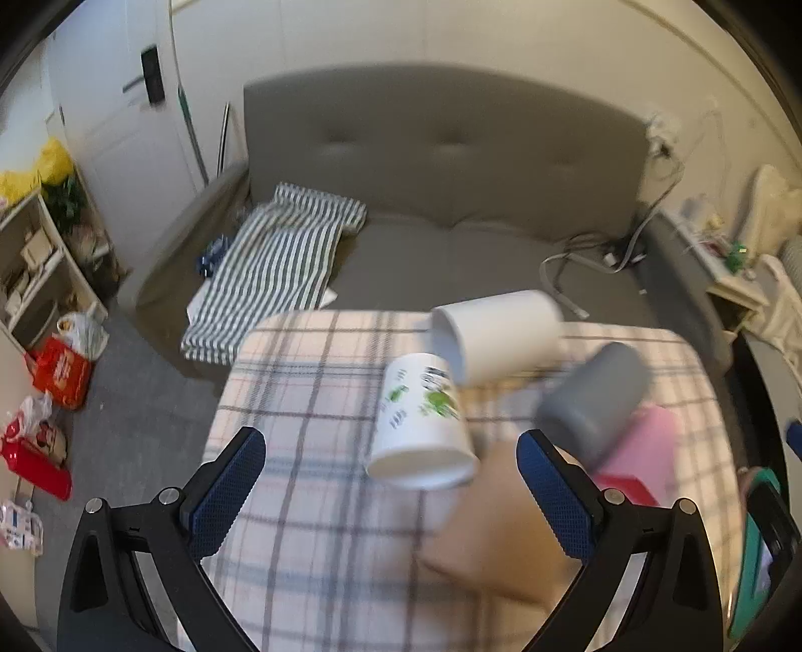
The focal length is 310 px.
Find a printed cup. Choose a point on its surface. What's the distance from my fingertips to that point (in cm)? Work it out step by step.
Where the fingertips would meet: pixel (390, 424), depth ≈ 13.1 cm
Printed cup: pixel (424, 422), depth ≈ 17.8 cm
Forward = object depth - fingertip depth = 17.8 - 13.1 = 4.7 cm
Right of the fingertips ≈ 2.0 cm
Down from the fingertips ≈ 1.2 cm
Straight-line distance = √(forward² + right² + down²) = √(4.7² + 2.0² + 1.2²) = 5.2 cm
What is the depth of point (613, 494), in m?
0.06
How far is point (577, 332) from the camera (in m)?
0.31
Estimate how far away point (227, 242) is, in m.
0.70
